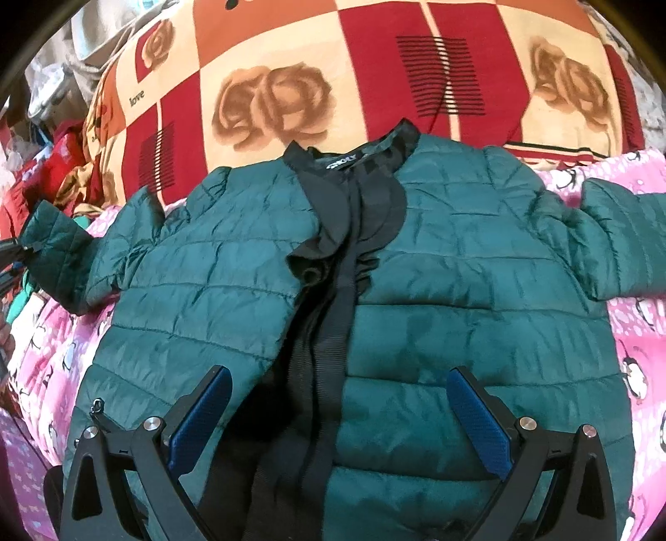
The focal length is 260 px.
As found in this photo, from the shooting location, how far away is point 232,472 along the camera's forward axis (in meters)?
0.09

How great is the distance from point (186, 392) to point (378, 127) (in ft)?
1.14

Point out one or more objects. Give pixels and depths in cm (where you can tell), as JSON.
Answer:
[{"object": "green puffer jacket", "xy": [416, 291], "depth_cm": 15.1}, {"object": "pink penguin blanket", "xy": [632, 333]}]

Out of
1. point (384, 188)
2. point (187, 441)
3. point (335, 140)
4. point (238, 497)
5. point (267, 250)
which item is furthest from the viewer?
point (335, 140)

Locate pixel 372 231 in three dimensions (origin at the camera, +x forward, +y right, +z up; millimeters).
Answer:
(190, 28, 48)

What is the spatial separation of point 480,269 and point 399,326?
2.98 inches

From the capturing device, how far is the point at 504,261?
0.512 feet

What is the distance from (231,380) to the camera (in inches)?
4.22

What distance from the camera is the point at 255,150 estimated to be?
0.32 m

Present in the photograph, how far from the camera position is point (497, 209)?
189 mm

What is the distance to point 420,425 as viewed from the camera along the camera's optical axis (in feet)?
0.34

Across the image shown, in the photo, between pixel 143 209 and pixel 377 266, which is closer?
pixel 377 266

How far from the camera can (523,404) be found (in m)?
0.10

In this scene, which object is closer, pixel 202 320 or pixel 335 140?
pixel 202 320

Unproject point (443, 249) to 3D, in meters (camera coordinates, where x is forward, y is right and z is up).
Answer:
(0.176, 0.080, 0.034)

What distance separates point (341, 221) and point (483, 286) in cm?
11.4

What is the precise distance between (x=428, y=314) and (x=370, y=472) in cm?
9.0

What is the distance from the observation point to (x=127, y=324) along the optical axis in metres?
0.17
